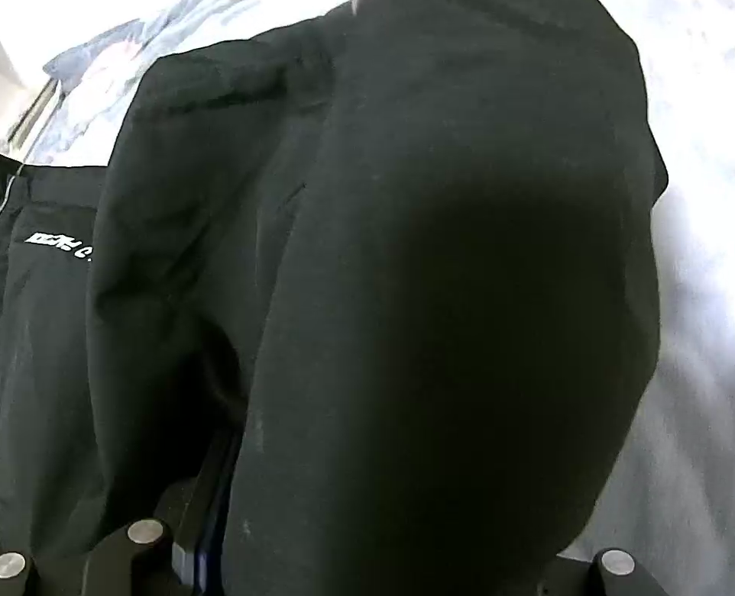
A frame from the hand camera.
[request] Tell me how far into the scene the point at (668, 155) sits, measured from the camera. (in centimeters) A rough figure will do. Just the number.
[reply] 24
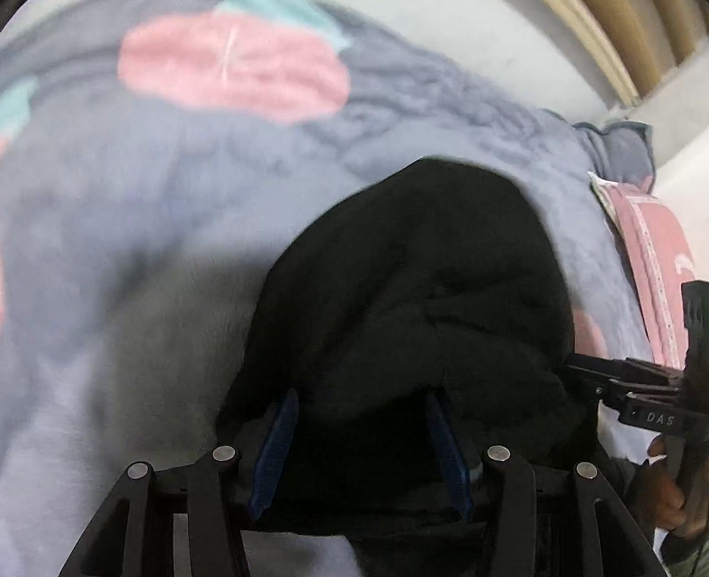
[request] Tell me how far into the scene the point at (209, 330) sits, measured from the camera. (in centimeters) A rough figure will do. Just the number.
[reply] 12
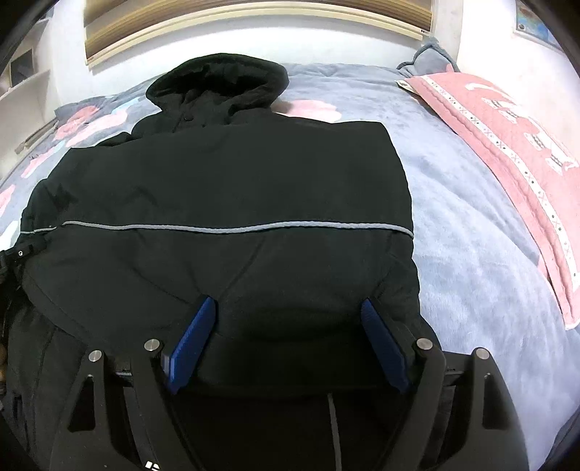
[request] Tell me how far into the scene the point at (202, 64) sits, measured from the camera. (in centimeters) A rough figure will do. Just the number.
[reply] 30
